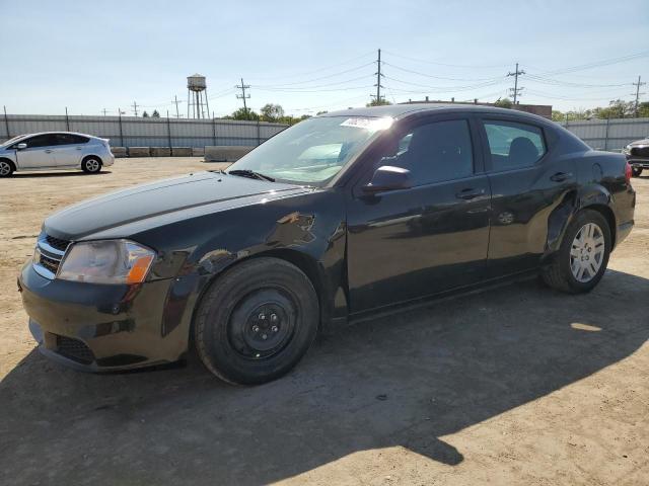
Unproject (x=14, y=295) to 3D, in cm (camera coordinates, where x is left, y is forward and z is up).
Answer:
(266, 447, -45)

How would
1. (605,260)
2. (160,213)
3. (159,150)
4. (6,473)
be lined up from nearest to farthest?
(6,473) < (160,213) < (605,260) < (159,150)

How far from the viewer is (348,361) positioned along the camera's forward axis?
3270 mm

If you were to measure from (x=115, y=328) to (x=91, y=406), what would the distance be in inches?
22.8

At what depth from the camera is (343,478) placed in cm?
219

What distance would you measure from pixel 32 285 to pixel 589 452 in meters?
2.87

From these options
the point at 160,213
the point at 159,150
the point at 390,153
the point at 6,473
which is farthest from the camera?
the point at 159,150

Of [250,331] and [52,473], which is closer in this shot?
[52,473]

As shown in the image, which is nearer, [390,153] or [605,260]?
[390,153]

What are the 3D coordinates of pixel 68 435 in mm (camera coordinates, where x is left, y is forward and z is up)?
(1231, 2504, -929)

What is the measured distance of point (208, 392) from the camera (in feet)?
9.55

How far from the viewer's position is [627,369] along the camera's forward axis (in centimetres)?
316

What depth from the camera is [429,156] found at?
354cm

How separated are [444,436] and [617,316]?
2.31 m

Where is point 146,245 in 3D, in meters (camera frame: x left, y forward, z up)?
(0.87, 2.55, -0.01)

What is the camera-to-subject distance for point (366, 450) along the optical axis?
238 cm

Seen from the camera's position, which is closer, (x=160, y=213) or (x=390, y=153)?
(x=160, y=213)

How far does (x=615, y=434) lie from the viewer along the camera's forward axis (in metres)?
2.50

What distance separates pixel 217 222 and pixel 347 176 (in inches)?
34.4

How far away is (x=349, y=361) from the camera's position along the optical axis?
3.27 metres

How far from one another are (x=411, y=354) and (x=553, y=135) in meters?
2.29

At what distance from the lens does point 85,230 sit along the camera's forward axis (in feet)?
9.02

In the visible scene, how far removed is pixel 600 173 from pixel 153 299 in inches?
149
